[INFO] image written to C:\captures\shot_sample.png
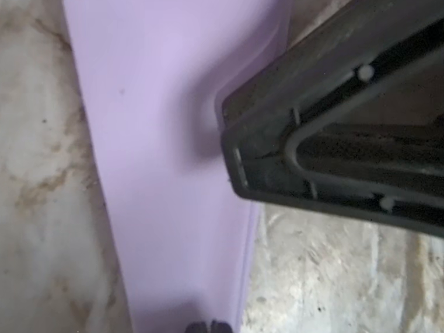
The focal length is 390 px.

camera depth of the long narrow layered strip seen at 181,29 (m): 0.101
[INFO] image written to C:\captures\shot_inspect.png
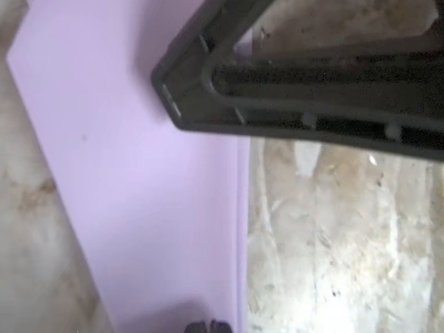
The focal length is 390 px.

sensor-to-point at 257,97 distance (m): 0.078
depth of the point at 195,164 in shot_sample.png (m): 0.103
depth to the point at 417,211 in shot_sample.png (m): 0.080
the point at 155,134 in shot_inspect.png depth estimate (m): 0.100
